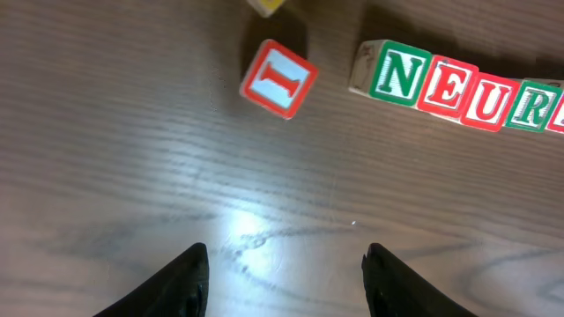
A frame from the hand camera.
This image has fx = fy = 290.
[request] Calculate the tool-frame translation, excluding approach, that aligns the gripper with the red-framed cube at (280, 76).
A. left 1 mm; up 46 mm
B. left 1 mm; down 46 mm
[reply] A
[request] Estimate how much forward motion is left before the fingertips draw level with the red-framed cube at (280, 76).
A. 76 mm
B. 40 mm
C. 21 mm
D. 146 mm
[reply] A
